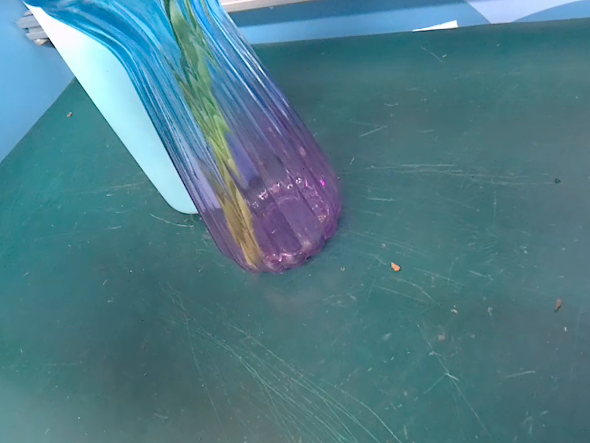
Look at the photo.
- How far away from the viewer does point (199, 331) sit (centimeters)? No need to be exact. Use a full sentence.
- From where the picture was taken, point (199, 331) is about 35 centimeters away.
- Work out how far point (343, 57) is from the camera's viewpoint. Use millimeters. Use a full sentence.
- The camera sees point (343, 57) at a depth of 513 millimeters.
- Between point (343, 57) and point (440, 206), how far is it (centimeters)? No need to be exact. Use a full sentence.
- The estimated distance from point (343, 57) to point (440, 206) is 24 centimeters.
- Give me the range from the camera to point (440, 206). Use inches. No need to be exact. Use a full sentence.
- Seen from the camera, point (440, 206) lies at a depth of 13 inches.
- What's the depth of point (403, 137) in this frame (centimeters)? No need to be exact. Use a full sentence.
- The depth of point (403, 137) is 40 centimeters.
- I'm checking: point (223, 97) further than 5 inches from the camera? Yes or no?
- Yes.
